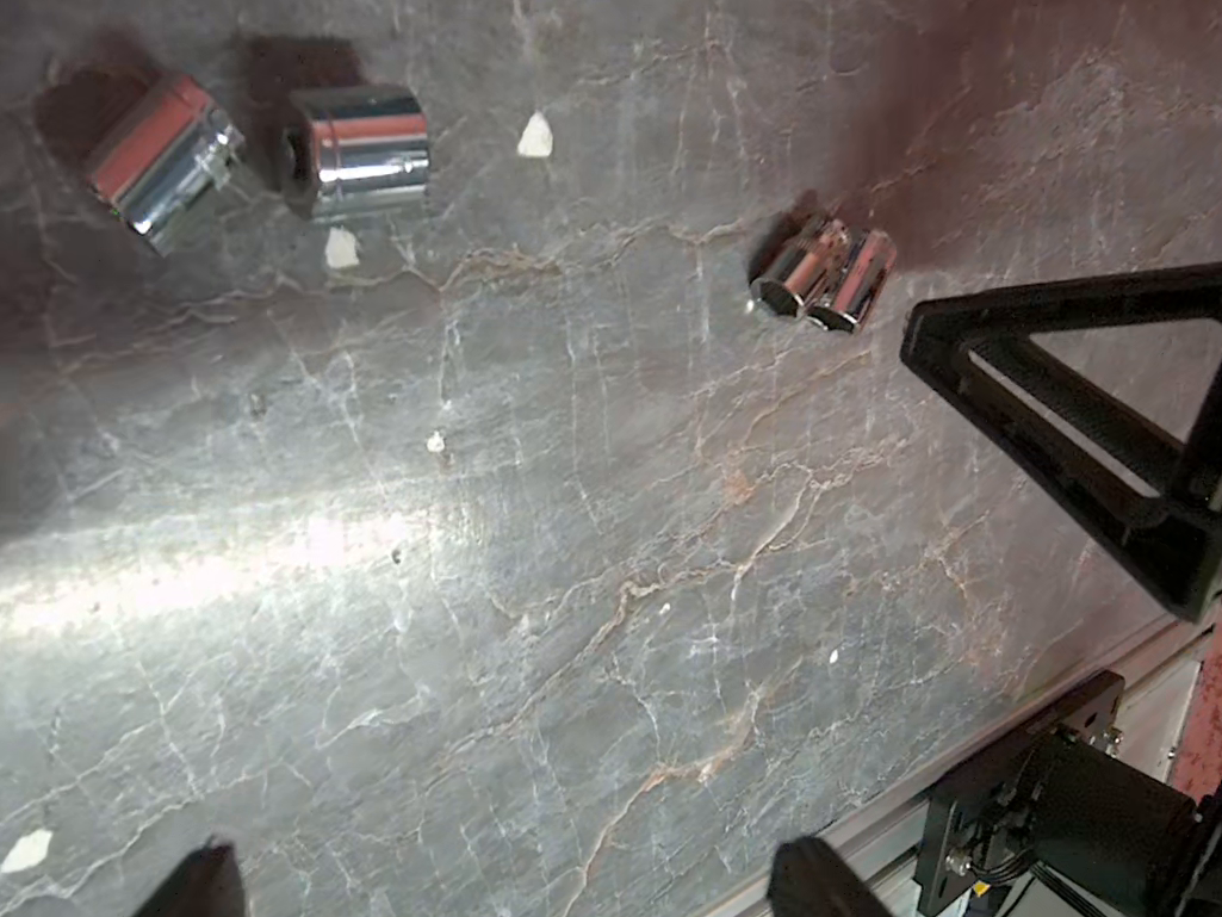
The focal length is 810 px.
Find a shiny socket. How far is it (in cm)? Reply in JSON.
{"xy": [169, 150], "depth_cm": 11.7}
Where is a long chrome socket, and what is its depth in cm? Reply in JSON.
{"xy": [813, 255], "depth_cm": 21.0}
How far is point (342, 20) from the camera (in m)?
0.140
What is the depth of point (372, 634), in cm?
17.6
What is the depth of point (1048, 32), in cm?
27.5
